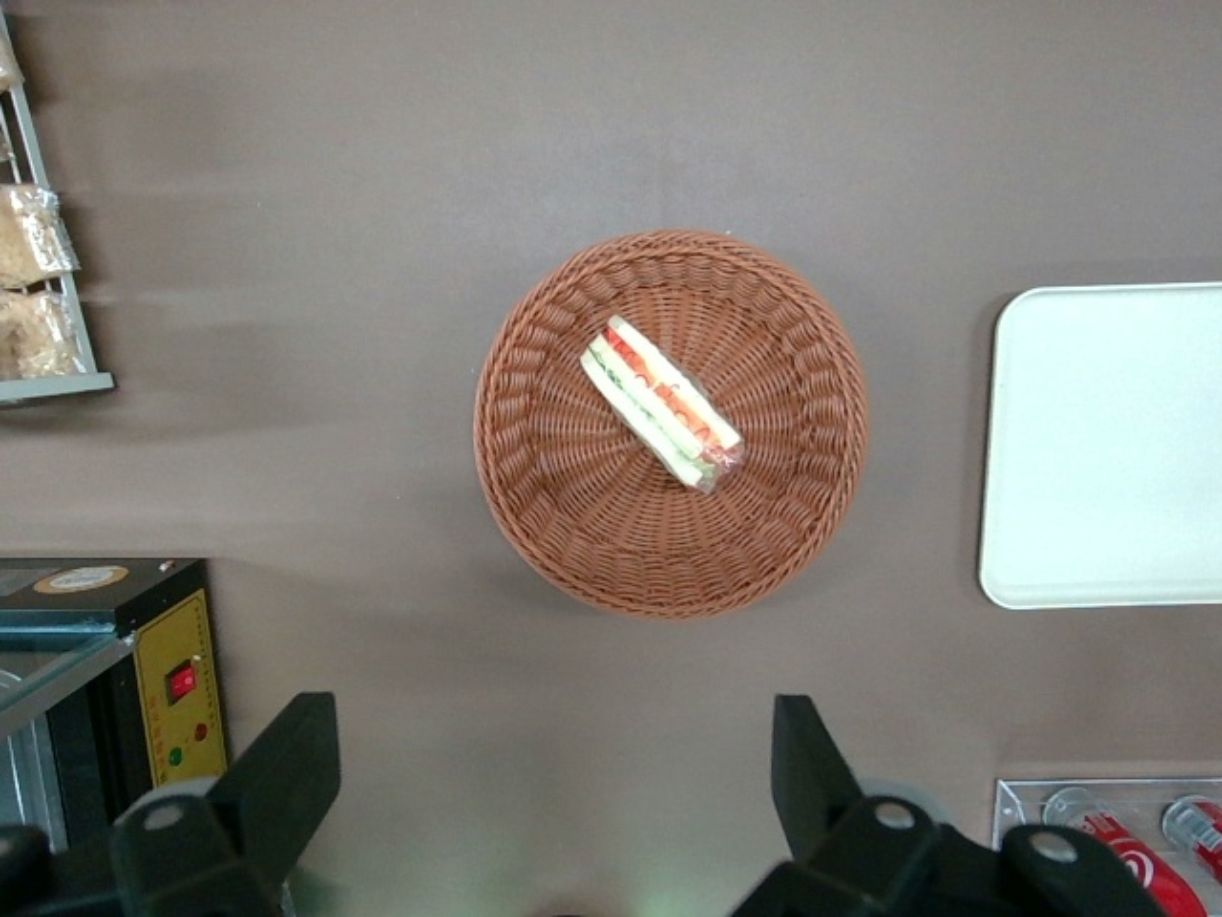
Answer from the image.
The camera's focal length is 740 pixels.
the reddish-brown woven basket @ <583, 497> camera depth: 60.4 cm.
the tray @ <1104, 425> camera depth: 59.8 cm.
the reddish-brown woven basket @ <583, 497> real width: 28.8 cm.
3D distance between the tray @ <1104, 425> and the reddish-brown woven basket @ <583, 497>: 42.8 cm.
